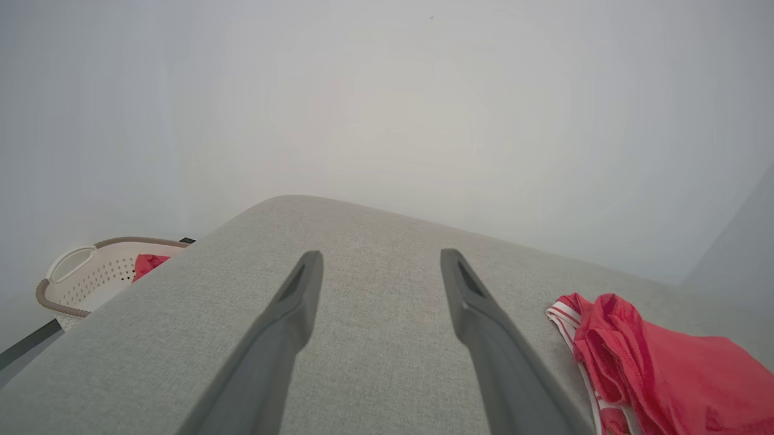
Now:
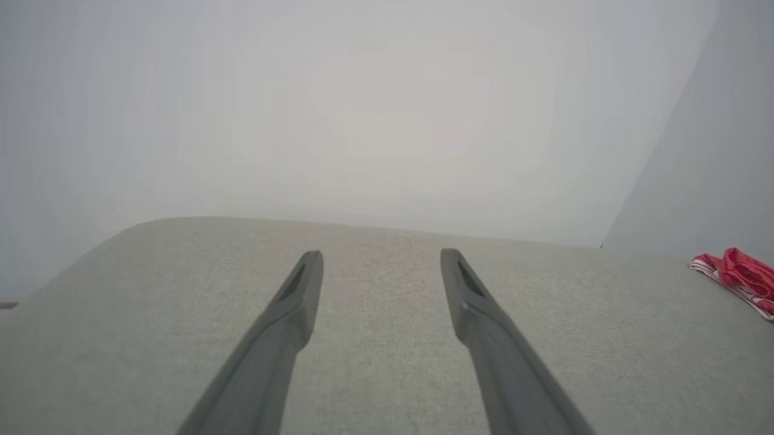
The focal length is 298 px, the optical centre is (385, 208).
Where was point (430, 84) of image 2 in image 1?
[529, 112]
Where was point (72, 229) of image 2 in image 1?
[216, 193]
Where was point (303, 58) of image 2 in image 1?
[423, 81]
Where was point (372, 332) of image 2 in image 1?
hidden
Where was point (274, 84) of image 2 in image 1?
[395, 100]
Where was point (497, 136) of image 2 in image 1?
[587, 165]
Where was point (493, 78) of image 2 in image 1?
[590, 113]
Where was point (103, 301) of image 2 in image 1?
[275, 239]
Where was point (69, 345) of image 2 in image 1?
[260, 261]
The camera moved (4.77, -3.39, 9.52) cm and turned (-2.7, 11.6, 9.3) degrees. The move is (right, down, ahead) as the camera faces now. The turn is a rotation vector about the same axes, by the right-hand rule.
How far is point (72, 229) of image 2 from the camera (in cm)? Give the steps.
Match in image 1: (216, 193)
Lens distortion: too large to triangulate
Depth by eye ≈ 60.7 cm
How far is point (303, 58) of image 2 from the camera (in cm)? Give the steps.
Match in image 1: (423, 81)
Lens distortion: small
With the camera's turn undone = (423, 81) rotated by (2.7, -11.6, -9.3) degrees = (340, 64)
Parallax in x = 340 - 303 = 37 px
Pixels from centre = 340 - 385 = -45 px
Depth = (focal length * move right - pixels from centre * move ahead) / parallax = (298 * 4.77 - (-45) * 9.52) / 37 = (1421.46 - (-428.4)) / 37 = 1849.86 / 37 = 50.0 cm
